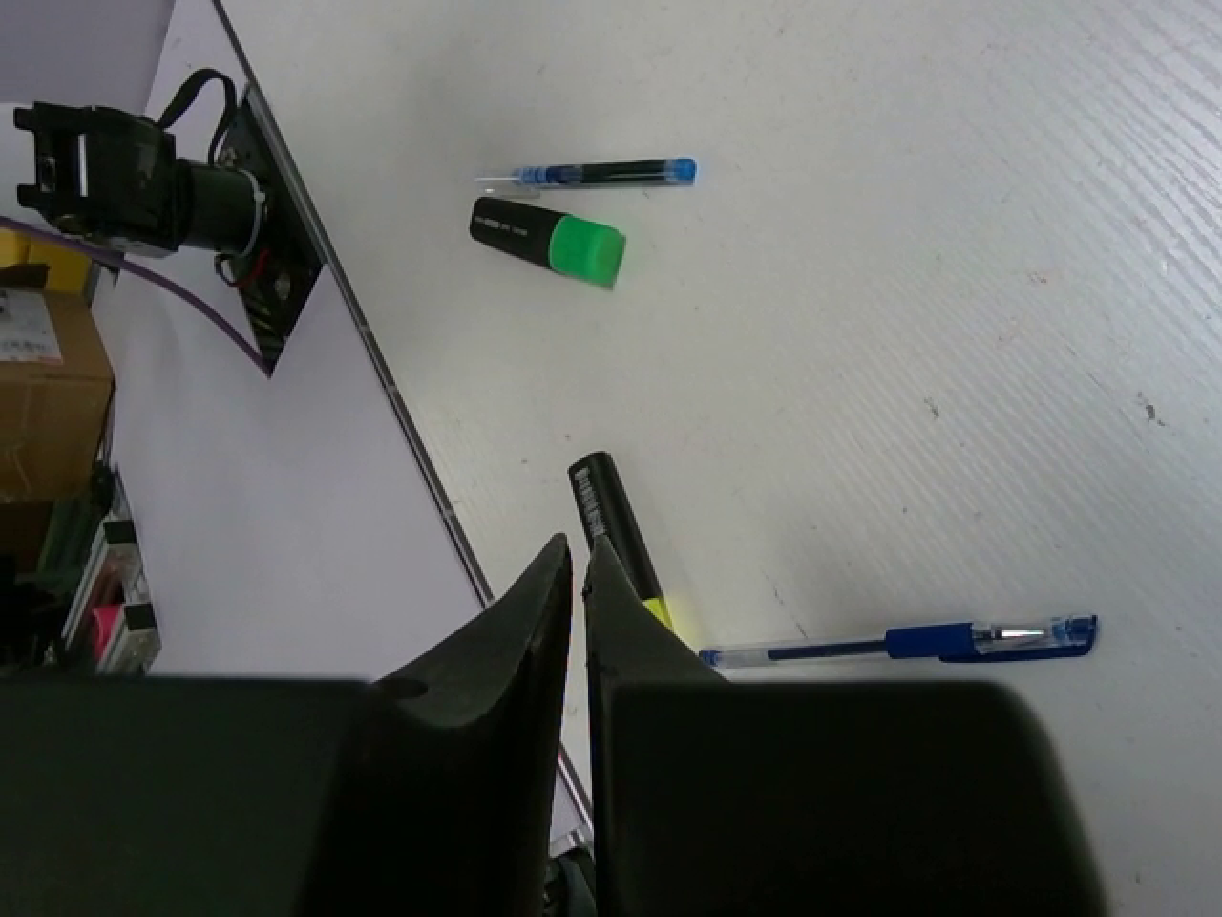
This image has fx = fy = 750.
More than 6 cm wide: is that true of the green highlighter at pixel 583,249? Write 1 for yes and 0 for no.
0
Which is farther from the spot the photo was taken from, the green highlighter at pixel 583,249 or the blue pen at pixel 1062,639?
The green highlighter lies farther out.
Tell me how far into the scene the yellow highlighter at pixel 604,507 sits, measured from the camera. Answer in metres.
Maybe 0.345 m.
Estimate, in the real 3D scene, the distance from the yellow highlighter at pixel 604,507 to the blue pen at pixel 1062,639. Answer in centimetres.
Straight line: 18.7 cm.
